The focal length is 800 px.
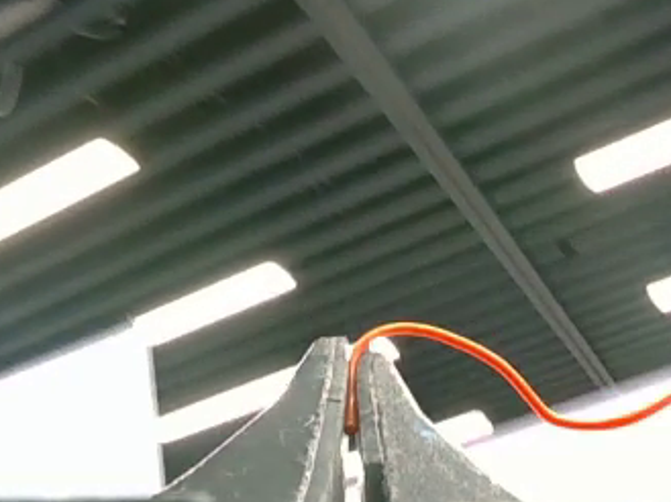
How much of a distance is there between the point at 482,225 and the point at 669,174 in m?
0.639

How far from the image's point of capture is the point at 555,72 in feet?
6.535

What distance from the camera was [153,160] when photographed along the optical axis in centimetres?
198.1

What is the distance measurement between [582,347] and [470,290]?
626 mm

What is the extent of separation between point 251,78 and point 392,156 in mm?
473

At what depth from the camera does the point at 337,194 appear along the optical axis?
2.228m

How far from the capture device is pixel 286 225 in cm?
227.3

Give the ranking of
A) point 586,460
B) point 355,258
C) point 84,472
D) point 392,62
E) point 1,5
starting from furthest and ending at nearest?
point 355,258
point 392,62
point 1,5
point 84,472
point 586,460

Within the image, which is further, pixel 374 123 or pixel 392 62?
pixel 374 123

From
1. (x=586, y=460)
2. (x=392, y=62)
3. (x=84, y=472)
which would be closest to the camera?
(x=586, y=460)

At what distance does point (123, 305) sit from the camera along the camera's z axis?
95.20 inches

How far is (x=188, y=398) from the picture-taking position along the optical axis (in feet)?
9.979

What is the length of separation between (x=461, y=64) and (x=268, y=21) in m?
0.481

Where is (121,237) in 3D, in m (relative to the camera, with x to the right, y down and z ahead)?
(-0.590, -0.037, 2.229)

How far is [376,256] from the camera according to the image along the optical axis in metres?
2.497

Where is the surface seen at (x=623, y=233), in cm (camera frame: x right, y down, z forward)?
(95.9, -5.8, 263.6)

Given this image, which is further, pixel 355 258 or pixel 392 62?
pixel 355 258

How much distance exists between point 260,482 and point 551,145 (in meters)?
2.234

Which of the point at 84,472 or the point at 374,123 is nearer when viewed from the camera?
the point at 84,472

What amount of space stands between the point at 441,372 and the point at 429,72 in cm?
150.1

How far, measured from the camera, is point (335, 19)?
165.8 centimetres

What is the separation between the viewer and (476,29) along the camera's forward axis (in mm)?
1861

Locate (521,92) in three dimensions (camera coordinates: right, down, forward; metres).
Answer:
(0.477, -0.405, 2.044)
